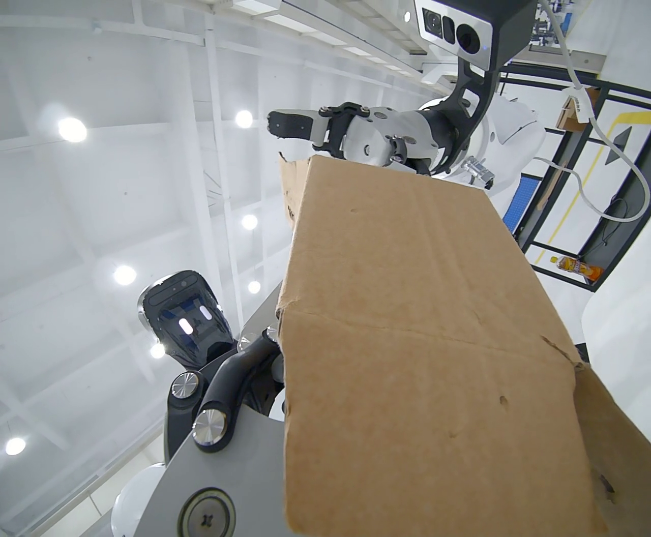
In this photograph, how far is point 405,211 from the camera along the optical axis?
0.254ft

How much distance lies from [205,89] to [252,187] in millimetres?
1525

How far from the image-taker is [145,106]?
3.16m

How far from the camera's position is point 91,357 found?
364.0 centimetres

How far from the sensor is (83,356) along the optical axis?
11.723ft

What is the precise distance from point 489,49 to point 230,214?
14.092 feet

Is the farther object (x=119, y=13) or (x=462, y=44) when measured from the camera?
(x=119, y=13)

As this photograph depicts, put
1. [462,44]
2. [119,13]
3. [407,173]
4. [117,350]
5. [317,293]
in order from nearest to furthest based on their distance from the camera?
[317,293] → [407,173] → [462,44] → [119,13] → [117,350]

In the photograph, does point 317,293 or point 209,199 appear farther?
point 209,199

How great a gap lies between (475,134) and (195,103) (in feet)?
13.87

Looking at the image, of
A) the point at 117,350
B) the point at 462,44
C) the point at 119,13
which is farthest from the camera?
the point at 117,350

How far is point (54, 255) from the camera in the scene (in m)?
3.10

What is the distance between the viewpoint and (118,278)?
3588 millimetres

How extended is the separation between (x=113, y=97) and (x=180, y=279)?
3824mm

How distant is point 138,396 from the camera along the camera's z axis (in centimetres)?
422.0

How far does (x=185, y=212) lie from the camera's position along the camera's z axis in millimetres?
3866

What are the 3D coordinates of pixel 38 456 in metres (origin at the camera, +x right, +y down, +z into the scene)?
(-4.091, 2.982, 3.459)

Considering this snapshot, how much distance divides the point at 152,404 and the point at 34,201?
3.70 meters

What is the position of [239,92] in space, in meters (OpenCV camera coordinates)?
(-1.017, -2.644, 3.698)

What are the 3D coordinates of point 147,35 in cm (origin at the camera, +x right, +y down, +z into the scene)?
(-197.0, -289.3, 289.0)

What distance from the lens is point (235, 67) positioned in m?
3.55

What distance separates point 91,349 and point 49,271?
1.29 m

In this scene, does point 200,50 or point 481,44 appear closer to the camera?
point 481,44
